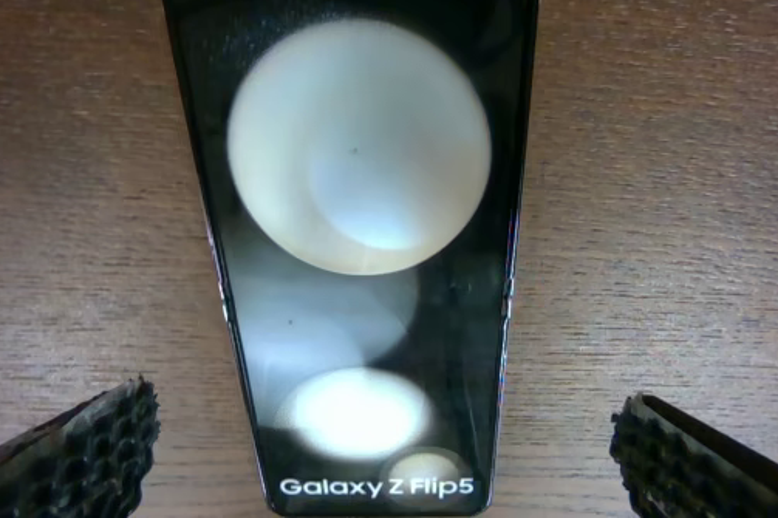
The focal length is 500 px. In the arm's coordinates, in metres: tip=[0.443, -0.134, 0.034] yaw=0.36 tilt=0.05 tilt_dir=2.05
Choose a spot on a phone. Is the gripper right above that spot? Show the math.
Phone: at (370, 348)
Where the gripper would land: (394, 319)
Offset right in the picture ≈ -0.006 m
Offset up in the picture ≈ -0.010 m
Picture right, in the arm's axes = (cos(yaw), sin(yaw)) = (cos(0.36), sin(0.36)) = (0.936, 0.352)
Picture up, in the arm's axes = (-sin(yaw), cos(yaw)) = (-0.352, 0.936)
Move = offset right × picture right + offset up × picture up = -0.006 × (0.936, 0.352) + (-0.010) × (-0.352, 0.936) = (-0.002, -0.011) m
Goal = tip + move = (0.443, -0.134) + (-0.002, -0.011) = (0.441, -0.145) m
Distance to move = √((-0.002)² + (-0.011)²) = 0.011 m
Lined up (within 0.02 m)? 0.011 < 0.02, so yes
